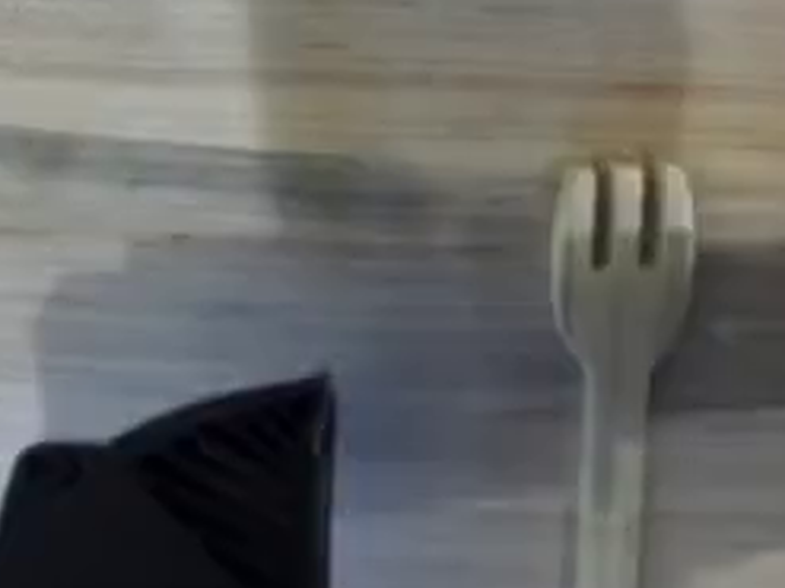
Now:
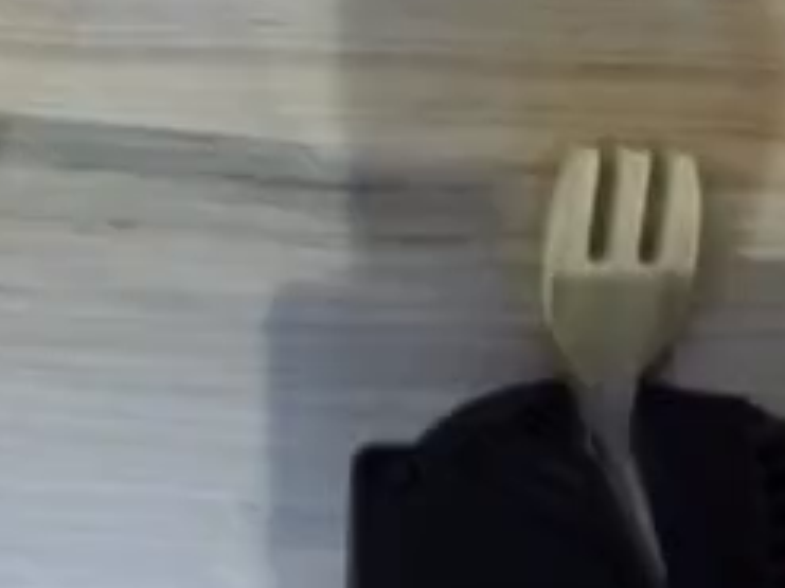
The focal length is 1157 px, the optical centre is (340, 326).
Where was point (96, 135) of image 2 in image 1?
[156, 153]
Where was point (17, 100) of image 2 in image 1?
[81, 120]
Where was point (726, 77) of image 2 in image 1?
[746, 95]
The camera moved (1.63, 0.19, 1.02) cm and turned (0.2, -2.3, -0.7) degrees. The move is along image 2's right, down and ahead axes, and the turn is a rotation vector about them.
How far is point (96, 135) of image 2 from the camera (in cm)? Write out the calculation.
Same point in image 1: (156, 153)
Lens distortion: small
With the camera's turn undone = (156, 153) rotated by (-0.2, 2.3, 0.7) degrees = (206, 156)
Disparity in x = 206 - 96 = 110 px
Pixels from centre = 206 - 340 = -134 px
Depth = (focal length * move right - pixels from centre * move ahead) / disparity = (1157 * 1.63 - (-134) * 1.02) / 110 = (1885.91 - (-136.68)) / 110 = 2022.59 / 110 = 18.4 cm
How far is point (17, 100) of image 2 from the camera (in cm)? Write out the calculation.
Same point in image 1: (81, 120)
Lens distortion: small
With the camera's turn undone = (81, 120) rotated by (-0.2, 2.3, 0.7) degrees = (132, 123)
Disparity in x = 132 - 17 = 115 px
Pixels from centre = 132 - 340 = -208 px
Depth = (focal length * move right - pixels from centre * move ahead) / disparity = (1157 * 1.63 - (-208) * 1.02) / 115 = (1885.91 - (-212.16)) / 115 = 2098.07 / 115 = 18.2 cm
